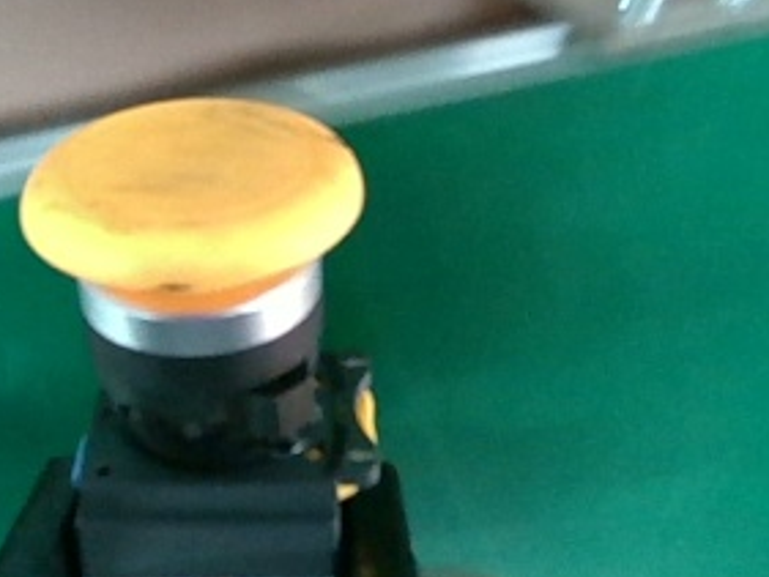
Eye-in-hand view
Range to the yellow-capped button? [cm] Roughly is fine. -> 12 cm
Hey, how wide's the yellow-capped button? [cm] Roughly is fine. -> 4 cm
